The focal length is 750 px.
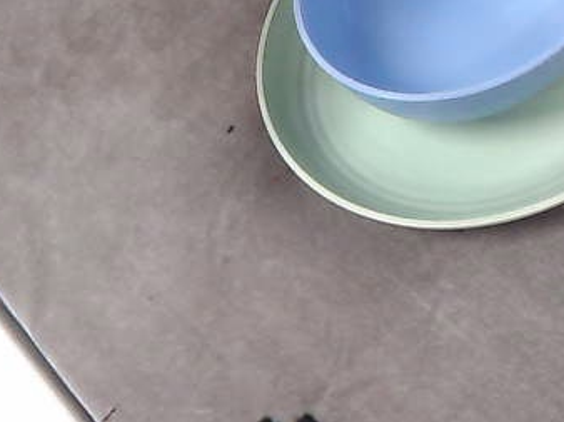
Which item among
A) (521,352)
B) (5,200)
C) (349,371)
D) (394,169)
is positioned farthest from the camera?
(5,200)

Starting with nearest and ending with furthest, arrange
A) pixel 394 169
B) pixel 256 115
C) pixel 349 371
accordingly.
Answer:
pixel 349 371 < pixel 394 169 < pixel 256 115

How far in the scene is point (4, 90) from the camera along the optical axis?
1.577ft

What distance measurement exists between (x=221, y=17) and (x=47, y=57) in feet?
0.391

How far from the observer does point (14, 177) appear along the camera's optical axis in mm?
447

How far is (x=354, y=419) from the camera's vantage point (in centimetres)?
31.3

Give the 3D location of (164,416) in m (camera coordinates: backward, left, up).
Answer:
(-0.347, 0.055, -0.096)

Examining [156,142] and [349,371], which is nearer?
[349,371]

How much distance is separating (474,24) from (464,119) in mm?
69

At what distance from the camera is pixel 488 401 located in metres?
0.297

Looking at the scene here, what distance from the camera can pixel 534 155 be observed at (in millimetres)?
327

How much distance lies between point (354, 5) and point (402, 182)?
90mm

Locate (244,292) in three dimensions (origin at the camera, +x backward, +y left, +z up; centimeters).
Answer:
(-35.9, 1.8, -3.9)

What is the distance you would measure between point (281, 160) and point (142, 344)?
4.53 inches

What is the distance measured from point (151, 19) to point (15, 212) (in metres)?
0.139

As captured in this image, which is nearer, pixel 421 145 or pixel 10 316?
pixel 421 145

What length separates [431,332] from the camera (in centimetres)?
31.7

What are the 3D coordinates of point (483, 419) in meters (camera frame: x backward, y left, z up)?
(-0.294, -0.080, -0.083)

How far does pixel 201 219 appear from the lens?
0.385 meters

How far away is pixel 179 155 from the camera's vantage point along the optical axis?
40.7cm

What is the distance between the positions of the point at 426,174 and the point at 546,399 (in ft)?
0.366

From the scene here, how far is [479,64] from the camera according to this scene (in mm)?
351

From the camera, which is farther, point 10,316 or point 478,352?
point 10,316
